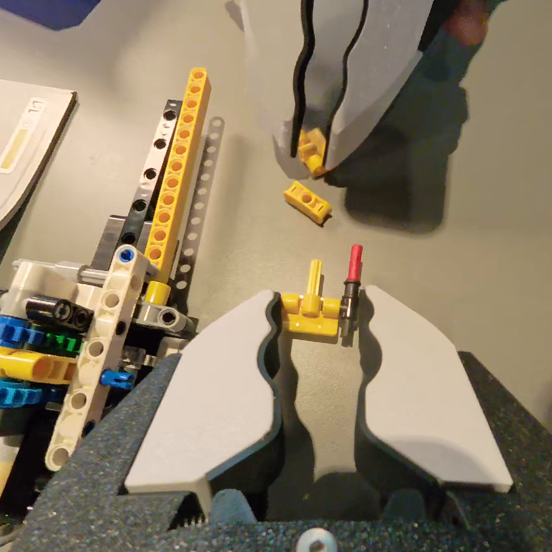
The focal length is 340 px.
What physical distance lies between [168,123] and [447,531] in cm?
18.6

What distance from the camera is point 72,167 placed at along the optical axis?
0.637ft

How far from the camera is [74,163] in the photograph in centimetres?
19.5

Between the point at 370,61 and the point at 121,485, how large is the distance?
0.149m

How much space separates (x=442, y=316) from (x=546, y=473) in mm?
93

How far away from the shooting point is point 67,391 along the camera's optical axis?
0.116 m

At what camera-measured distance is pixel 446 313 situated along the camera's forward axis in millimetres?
141

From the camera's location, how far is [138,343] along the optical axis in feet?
0.459

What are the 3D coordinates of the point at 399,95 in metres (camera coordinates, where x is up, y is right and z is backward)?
(0.094, 0.068, -0.188)

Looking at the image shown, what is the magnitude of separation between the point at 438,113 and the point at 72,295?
0.186m

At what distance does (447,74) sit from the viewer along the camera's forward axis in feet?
0.620

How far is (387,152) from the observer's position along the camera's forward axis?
0.176 m

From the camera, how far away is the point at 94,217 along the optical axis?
0.596 ft

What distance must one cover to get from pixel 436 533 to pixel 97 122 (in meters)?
0.226

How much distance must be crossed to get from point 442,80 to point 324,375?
0.555ft

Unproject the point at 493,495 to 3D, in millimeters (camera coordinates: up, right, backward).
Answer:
(-39, 39, -51)

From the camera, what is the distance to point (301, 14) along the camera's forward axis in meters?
0.132

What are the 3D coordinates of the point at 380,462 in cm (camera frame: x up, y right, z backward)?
(-3.8, 2.2, -6.3)
